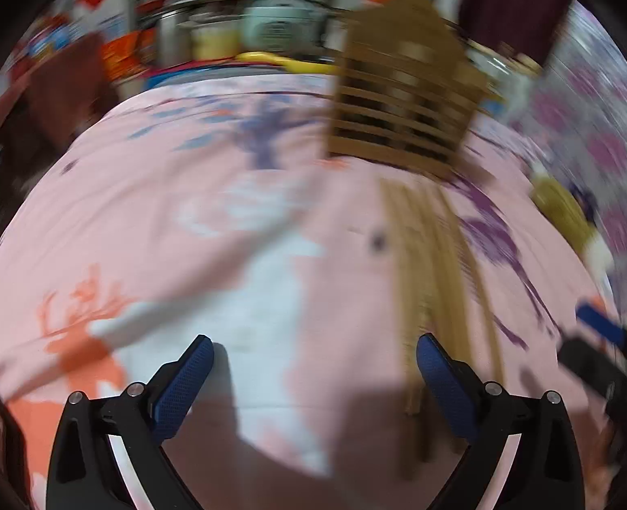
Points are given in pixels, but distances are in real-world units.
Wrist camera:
the point at (146, 140) ↔ the point at (297, 85) distance:
27.1 cm
estimated depth of the point at (163, 200):
16.2 cm
lens-to-chopsticks seen at (433, 275) distance:
15.4 cm
deeper object, the holder seen at (404, 100) vs the point at (222, 271):
the holder seen at (404, 100)
extra depth of the point at (297, 85) over the point at (361, 101):
17.7 cm
camera depth of the point at (460, 350):
12.5 cm
the point at (146, 140) rearward offset from the point at (471, 283):
6.5 cm
